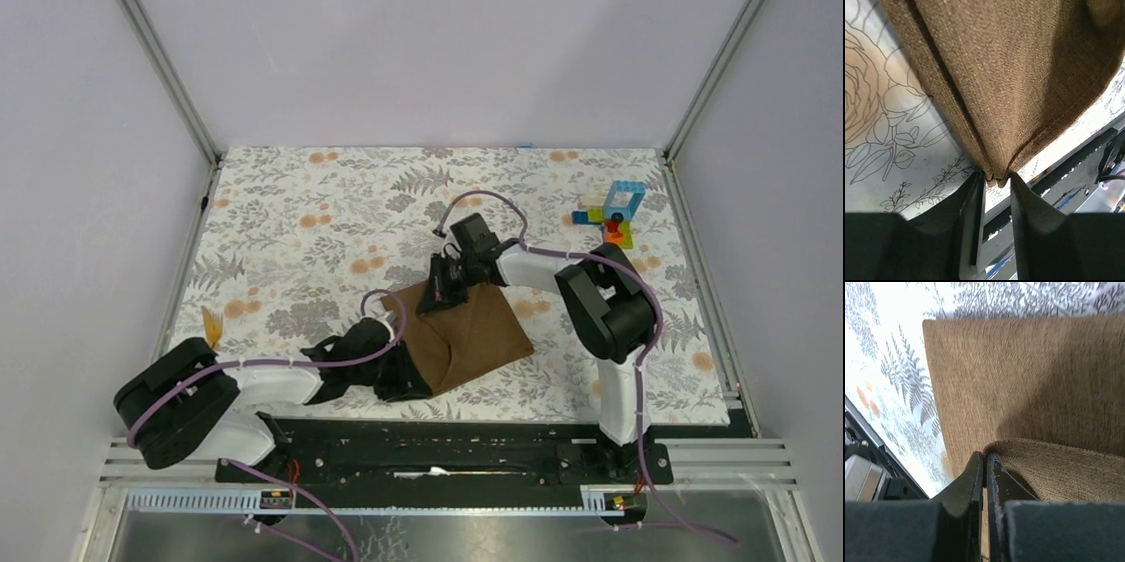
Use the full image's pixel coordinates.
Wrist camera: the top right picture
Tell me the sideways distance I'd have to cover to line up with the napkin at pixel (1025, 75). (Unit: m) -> Approximately 0.016 m right.
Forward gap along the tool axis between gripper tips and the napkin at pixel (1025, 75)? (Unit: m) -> About 0.028 m.
